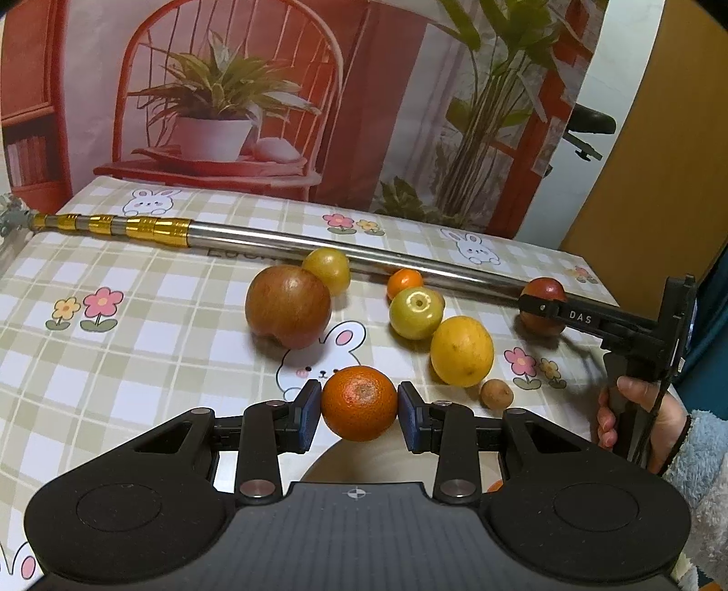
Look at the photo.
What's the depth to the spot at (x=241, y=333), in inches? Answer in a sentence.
The spot at (x=241, y=333) appears at a camera distance of 10.4 in.

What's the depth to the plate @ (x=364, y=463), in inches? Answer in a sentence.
The plate @ (x=364, y=463) appears at a camera distance of 7.8 in.

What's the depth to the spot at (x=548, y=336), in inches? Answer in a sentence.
The spot at (x=548, y=336) appears at a camera distance of 14.3 in.

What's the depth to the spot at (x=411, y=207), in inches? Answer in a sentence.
The spot at (x=411, y=207) appears at a camera distance of 27.4 in.

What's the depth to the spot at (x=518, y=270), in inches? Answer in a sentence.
The spot at (x=518, y=270) appears at a camera distance of 18.3 in.

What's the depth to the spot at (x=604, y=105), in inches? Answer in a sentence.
The spot at (x=604, y=105) appears at a camera distance of 29.5 in.

